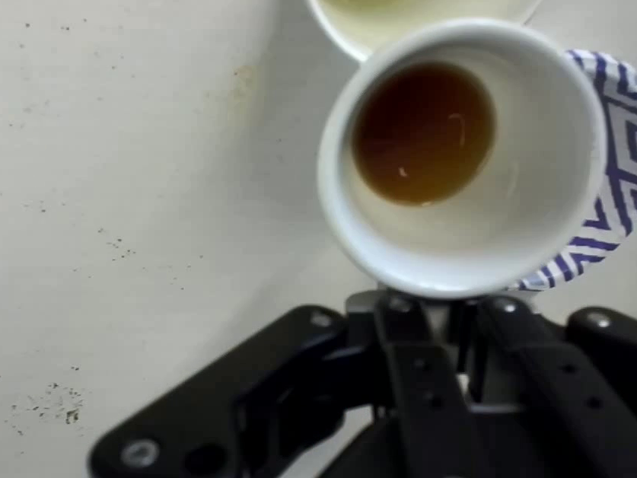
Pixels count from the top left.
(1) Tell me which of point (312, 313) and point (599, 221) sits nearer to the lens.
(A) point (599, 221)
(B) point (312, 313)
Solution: B
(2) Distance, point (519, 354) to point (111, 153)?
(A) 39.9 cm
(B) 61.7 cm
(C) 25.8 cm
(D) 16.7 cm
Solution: C
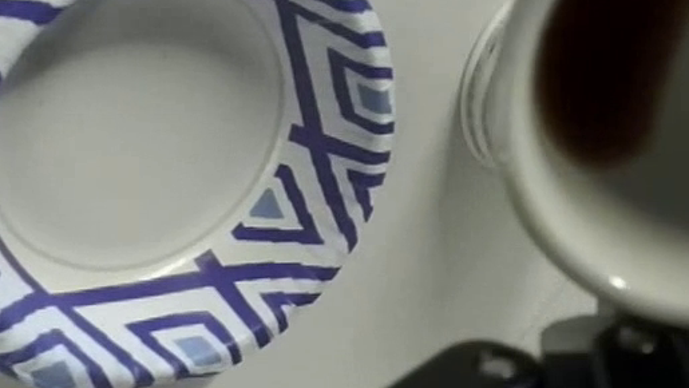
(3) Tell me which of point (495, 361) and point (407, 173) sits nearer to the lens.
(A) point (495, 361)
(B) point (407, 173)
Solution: A
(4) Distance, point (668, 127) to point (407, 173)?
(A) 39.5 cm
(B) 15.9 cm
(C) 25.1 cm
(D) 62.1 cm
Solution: C
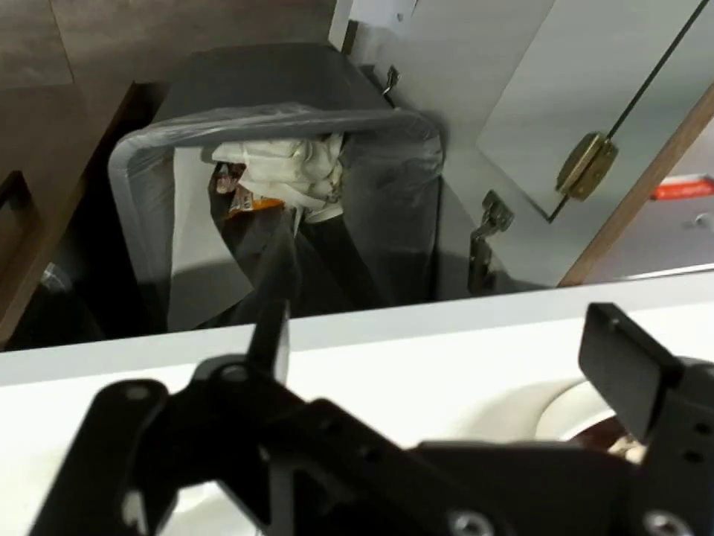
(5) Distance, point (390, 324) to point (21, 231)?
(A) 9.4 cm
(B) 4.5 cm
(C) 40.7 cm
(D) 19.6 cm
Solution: C
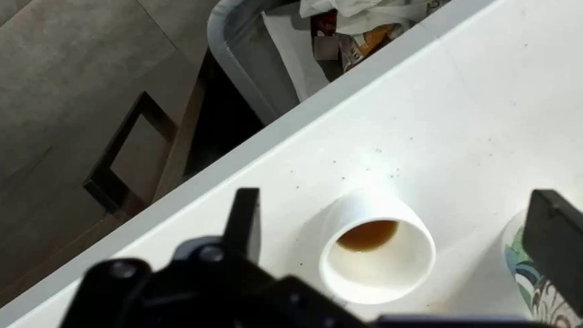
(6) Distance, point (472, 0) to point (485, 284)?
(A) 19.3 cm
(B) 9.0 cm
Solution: A
